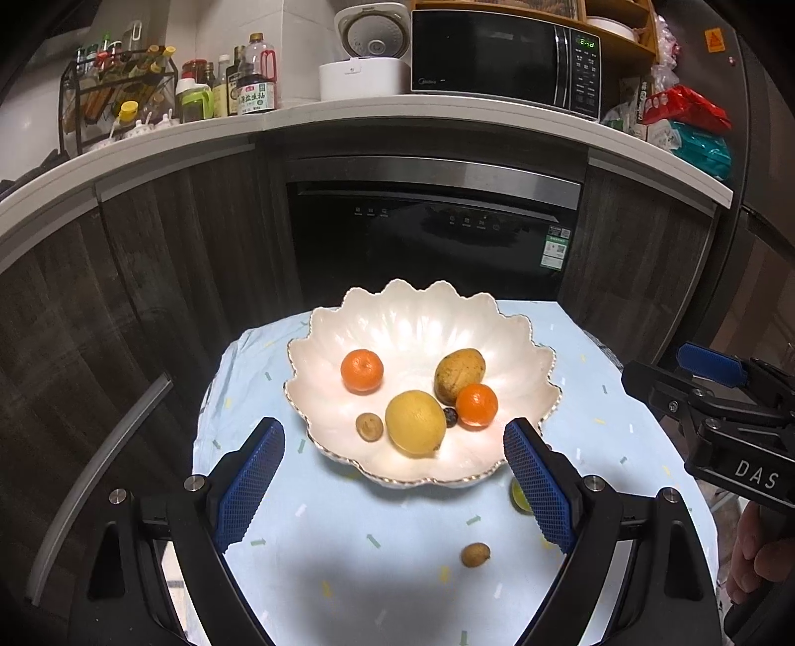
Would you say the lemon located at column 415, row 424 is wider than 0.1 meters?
no
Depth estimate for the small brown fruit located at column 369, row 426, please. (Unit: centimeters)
28.2
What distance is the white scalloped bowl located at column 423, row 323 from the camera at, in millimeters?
411
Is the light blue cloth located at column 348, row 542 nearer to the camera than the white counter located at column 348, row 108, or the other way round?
light blue cloth
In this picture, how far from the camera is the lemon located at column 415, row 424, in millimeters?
256
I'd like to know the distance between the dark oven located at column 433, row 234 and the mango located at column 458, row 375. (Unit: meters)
0.338
